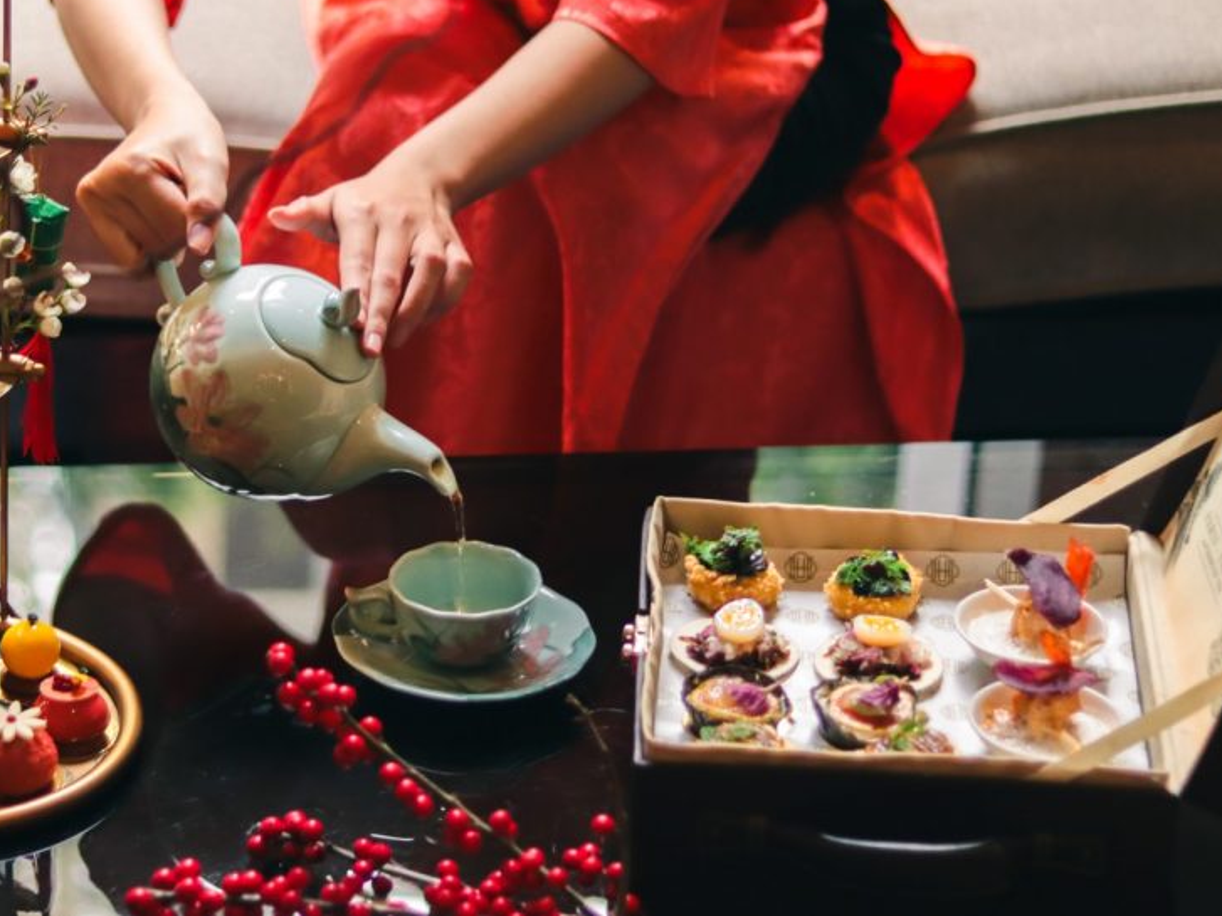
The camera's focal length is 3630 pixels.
true-size winner the saucer at [488, 683] vs the teacup at [451, 602] - The saucer.
the teapot at [274, 385] vs the white paper liner in box at [928, 624] bigger - The white paper liner in box.
